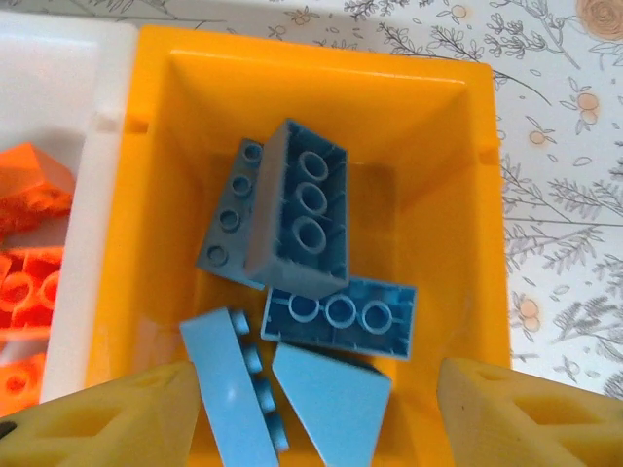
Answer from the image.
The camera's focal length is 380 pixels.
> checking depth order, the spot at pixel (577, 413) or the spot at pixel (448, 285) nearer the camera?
spot at pixel (577, 413)
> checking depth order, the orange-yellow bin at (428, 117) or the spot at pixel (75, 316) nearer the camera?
spot at pixel (75, 316)
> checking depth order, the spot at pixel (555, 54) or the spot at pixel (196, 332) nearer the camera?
spot at pixel (196, 332)
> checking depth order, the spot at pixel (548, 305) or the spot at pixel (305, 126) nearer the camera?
spot at pixel (305, 126)
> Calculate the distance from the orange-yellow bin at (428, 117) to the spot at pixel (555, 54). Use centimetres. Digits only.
14.7
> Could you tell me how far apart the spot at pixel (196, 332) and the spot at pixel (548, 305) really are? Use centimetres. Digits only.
17.7
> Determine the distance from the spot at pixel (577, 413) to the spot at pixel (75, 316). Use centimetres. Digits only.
11.7
